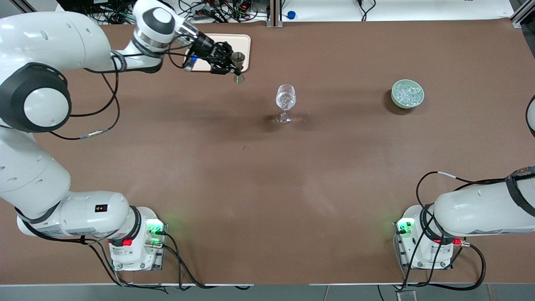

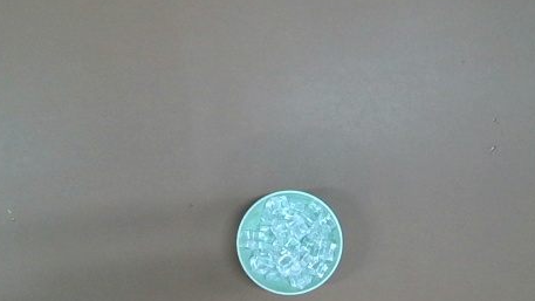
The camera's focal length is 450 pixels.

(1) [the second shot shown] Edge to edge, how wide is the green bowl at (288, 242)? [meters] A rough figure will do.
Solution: 0.14 m
